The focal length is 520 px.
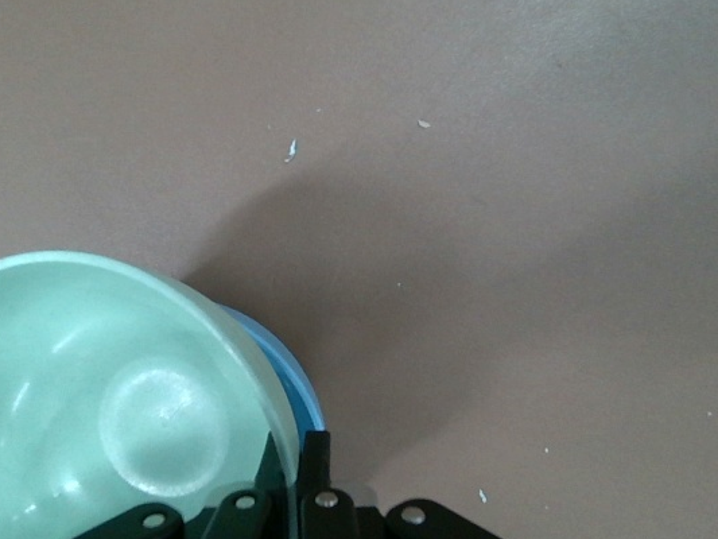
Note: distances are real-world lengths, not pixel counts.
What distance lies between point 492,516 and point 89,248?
9.23 inches

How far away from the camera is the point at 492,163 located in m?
0.227

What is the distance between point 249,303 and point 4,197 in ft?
0.433

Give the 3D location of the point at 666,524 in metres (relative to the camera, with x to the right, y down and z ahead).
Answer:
(0.143, 0.119, 0.248)

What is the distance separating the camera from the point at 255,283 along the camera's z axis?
0.797ft

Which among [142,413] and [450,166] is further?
[450,166]

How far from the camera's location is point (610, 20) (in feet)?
0.702

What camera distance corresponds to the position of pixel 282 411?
0.145m

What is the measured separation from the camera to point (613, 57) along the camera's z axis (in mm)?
216

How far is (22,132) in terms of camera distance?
239 mm

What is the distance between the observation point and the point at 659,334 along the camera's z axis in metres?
0.234

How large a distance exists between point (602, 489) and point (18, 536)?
24.4cm

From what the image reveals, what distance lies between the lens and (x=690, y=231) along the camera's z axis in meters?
0.225

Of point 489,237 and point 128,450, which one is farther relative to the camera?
point 489,237

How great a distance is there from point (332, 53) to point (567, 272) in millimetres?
140

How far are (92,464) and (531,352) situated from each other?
19.1 centimetres

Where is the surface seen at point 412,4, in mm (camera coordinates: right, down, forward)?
(22, -111, 218)

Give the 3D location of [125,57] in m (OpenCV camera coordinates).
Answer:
(-0.106, -0.096, 0.230)

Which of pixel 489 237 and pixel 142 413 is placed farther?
pixel 489 237

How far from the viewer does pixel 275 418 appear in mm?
138

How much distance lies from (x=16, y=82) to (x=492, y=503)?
301 millimetres
